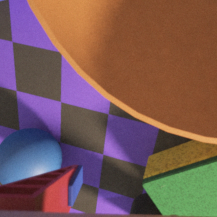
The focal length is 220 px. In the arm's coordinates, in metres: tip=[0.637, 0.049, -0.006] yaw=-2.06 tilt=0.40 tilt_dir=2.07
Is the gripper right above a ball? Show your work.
Ball: at (26, 155)
Where the gripper would land: (182, 115)
Offset right in the image ≈ -0.116 m
Offset up in the image ≈ -0.033 m
Image right, in the arm's axes = (cos(yaw), sin(yaw)) = (cos(-2.06), sin(-2.06)) = (-0.470, -0.883)
Image up, in the arm's axes = (-sin(yaw), cos(yaw)) = (0.883, -0.470)
Move = offset right × image right + offset up × image up = -0.116 × (-0.470, -0.883) + (-0.033) × (0.883, -0.470) = (0.025, 0.118) m
Goal = tip + move = (0.637, 0.049) + (0.025, 0.118) = (0.662, 0.167) m
Length of the move = √(0.025² + 0.118²) = 0.121 m
Lined up (within 0.02 m)? 0.121 ≥ 0.02, so no
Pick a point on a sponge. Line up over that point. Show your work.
Sponge: at (204, 182)
Where the gripper would land: (182, 115)
Offset right in the image ≈ 0.020 m
Offset up in the image ≈ -0.035 m
Image right, in the arm's axes = (cos(yaw), sin(yaw)) = (cos(-2.06), sin(-2.06)) = (-0.470, -0.883)
Image up, in the arm's axes = (-sin(yaw), cos(yaw)) = (0.883, -0.470)
Move = offset right × image right + offset up × image up = 0.020 × (-0.470, -0.883) + (-0.035) × (0.883, -0.470) = (-0.040, -0.001) m
Goal = tip + move = (0.637, 0.049) + (-0.040, -0.001) = (0.597, 0.048) m
Length of the move = √((-0.040)² + (-0.001)²) = 0.040 m
Lined up to begin with (within 0.02 m)? 0.040 ≥ 0.02, so no
